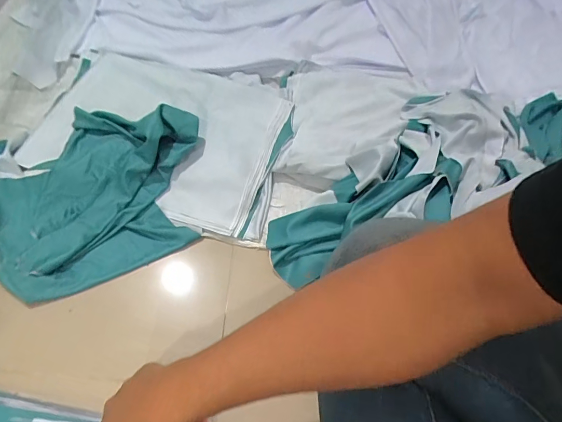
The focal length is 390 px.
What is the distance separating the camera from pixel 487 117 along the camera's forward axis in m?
0.631

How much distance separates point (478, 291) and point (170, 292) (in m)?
0.392

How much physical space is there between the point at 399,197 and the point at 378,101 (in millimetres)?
225

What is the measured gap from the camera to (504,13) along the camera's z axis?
0.832m

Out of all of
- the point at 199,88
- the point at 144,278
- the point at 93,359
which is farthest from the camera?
the point at 199,88

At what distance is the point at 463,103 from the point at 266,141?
1.055 ft

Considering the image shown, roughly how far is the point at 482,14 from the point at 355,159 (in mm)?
558

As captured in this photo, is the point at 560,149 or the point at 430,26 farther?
the point at 430,26

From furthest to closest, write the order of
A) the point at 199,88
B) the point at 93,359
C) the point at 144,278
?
the point at 199,88 → the point at 144,278 → the point at 93,359

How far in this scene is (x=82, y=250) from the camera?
0.544 meters

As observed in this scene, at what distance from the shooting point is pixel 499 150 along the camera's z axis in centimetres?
60.6

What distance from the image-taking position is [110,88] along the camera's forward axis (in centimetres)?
70.0

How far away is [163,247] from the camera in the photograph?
22.11 inches

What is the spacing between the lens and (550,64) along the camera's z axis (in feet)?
2.594

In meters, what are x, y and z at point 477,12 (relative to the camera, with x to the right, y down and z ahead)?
(0.431, -0.438, 0.878)

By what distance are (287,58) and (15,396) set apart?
2.272 feet

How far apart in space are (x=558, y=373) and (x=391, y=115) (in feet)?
1.482

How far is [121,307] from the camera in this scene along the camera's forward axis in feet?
1.681

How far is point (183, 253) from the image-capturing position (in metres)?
0.560

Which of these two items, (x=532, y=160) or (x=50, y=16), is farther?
(x=50, y=16)

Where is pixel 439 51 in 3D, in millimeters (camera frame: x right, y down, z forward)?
(348, -350, 871)

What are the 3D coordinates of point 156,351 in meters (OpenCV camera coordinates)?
(-0.161, 0.182, 0.490)

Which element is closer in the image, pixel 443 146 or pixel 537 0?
pixel 443 146
